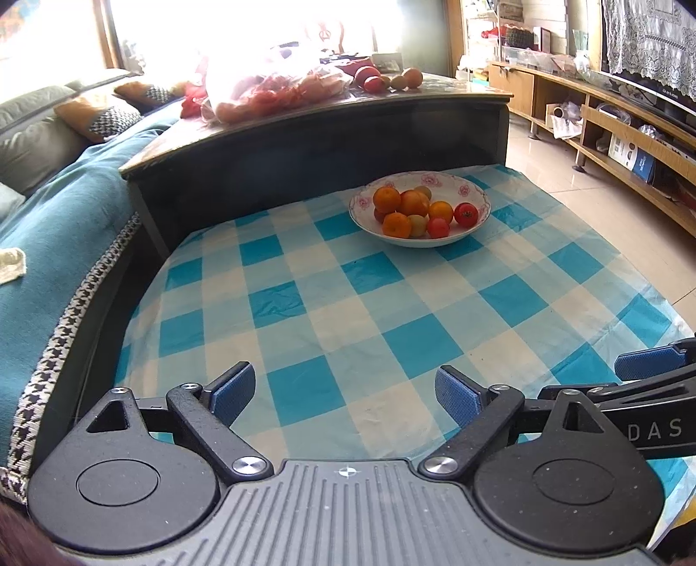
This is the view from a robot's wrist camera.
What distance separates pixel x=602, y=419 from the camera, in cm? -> Roughly 6.5 centimeters.
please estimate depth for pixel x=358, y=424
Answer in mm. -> About 236 millimeters.
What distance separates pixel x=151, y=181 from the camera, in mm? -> Depth: 414 millimeters.
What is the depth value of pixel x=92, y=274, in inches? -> 13.1 inches or so.
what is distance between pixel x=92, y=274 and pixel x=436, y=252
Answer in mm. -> About 446 millimeters, straight-line.
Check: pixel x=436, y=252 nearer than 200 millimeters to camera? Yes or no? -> No.
